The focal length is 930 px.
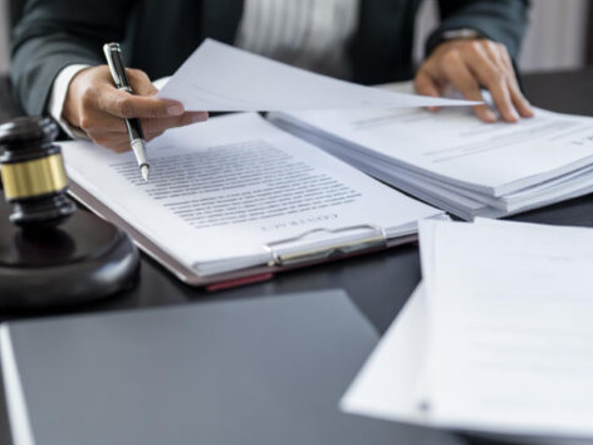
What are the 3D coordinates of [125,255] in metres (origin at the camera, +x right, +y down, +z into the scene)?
(-0.12, 0.02, 0.63)

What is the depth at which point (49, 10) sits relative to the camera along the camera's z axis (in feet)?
4.03

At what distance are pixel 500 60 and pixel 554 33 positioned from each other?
1.76 metres

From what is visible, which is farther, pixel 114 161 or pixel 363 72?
pixel 363 72

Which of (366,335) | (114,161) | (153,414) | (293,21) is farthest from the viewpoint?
(293,21)

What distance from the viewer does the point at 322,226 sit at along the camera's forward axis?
714 millimetres

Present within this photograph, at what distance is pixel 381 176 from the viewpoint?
880mm

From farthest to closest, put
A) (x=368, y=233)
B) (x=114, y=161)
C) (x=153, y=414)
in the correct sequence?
1. (x=114, y=161)
2. (x=368, y=233)
3. (x=153, y=414)

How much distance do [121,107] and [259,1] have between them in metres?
0.65

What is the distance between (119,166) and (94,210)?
3.6 inches

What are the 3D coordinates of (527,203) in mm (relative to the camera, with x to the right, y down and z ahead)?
(196, -16, 803)

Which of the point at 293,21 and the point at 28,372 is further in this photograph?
the point at 293,21

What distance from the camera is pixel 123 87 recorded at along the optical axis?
0.88 meters

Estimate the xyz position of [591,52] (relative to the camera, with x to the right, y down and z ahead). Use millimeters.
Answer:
(920, -532, 2968)

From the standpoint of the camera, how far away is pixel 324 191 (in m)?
0.79

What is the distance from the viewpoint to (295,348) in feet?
1.72

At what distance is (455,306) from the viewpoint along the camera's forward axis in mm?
558

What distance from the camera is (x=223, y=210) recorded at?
740mm

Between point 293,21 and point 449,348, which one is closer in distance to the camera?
point 449,348

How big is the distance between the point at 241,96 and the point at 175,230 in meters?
0.15

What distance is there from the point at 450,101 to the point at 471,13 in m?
0.56

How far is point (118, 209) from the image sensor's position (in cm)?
74

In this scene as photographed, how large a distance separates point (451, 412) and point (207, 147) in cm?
52
